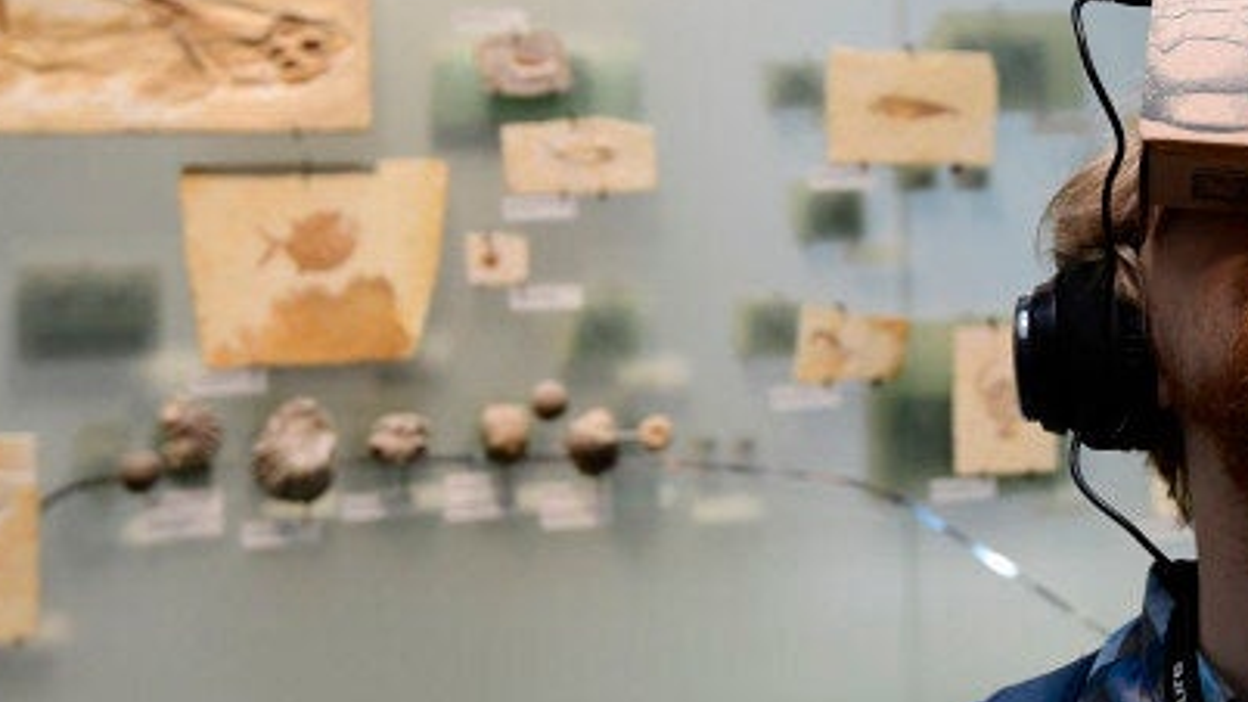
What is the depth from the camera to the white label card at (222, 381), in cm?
224.8
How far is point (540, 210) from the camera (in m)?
2.350
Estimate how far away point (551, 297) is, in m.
2.355
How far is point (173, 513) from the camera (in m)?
2.238
